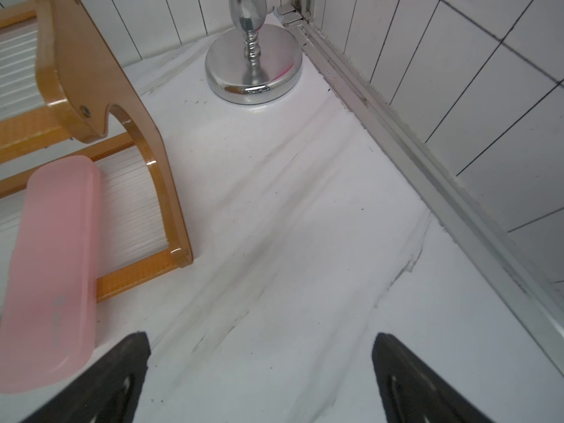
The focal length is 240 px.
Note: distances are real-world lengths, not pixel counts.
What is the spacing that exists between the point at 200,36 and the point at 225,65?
0.414 ft

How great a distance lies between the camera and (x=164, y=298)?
23.0cm

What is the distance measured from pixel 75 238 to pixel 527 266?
44.3 cm

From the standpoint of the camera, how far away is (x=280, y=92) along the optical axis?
340mm

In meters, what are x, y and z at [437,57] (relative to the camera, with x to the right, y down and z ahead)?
(0.180, -0.168, 0.293)

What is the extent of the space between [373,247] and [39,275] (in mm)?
325

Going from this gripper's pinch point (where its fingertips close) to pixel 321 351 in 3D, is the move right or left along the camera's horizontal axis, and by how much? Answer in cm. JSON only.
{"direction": "right", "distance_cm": 4.2}

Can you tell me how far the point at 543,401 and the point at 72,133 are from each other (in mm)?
378

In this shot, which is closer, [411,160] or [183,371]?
[183,371]

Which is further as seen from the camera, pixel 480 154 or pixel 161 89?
pixel 161 89

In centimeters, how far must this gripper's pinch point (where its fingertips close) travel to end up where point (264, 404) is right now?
14.3

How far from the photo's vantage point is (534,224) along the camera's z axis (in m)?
0.26

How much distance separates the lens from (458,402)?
0.07m

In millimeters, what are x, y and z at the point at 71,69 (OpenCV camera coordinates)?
(-125, -79, 130)

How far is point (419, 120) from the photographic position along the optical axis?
338mm

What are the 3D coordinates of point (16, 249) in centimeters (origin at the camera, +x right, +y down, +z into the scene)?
(-26.2, 3.5, 21.1)

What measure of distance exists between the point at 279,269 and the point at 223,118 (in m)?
0.21

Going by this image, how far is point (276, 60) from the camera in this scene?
35.0 cm

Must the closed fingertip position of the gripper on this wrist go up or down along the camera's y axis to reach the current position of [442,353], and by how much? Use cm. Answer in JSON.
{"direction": "down", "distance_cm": 6.3}

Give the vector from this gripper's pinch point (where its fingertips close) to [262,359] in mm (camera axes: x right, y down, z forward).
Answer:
(-11, 72, 116)

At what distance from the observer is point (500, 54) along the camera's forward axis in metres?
0.24

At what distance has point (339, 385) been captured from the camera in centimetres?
20.5

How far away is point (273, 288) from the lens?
0.774 ft

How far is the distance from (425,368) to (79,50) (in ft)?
0.80

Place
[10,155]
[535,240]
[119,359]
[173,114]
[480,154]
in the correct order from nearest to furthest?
1. [119,359]
2. [10,155]
3. [535,240]
4. [480,154]
5. [173,114]

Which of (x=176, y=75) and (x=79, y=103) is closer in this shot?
(x=79, y=103)

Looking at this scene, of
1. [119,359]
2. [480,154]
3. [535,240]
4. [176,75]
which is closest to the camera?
[119,359]
